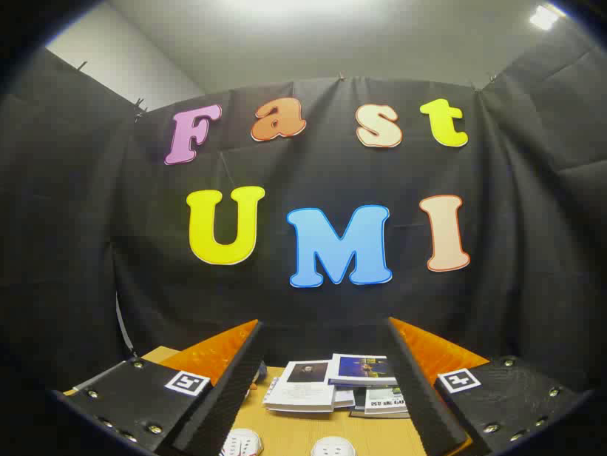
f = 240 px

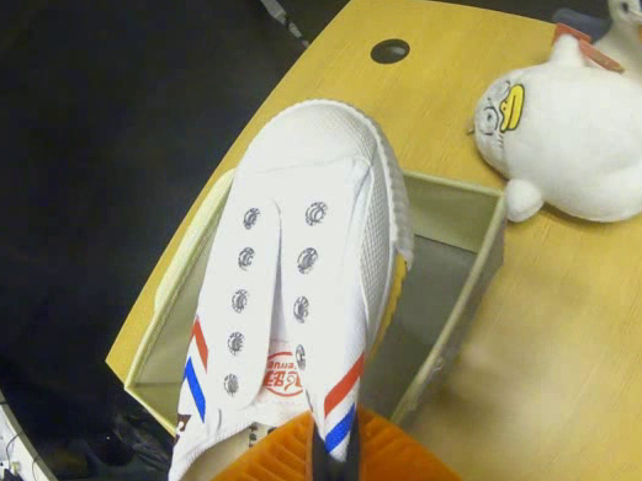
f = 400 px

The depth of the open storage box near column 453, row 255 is 15.0 inches.
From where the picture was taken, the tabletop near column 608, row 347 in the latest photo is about 11.6 inches away.
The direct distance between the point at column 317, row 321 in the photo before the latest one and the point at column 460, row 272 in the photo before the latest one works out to 21.7 inches.
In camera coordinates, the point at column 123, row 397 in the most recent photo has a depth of 45.5 inches.
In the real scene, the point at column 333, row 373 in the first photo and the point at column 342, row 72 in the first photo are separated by 121.2 inches, point to point.
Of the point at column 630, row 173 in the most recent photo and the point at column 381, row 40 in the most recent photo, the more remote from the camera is the point at column 381, row 40 in the most recent photo.
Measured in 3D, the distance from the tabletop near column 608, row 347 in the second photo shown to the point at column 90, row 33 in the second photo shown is 37.5 inches.
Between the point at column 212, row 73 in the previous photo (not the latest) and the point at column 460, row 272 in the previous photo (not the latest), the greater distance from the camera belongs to the point at column 212, row 73 in the previous photo (not the latest).
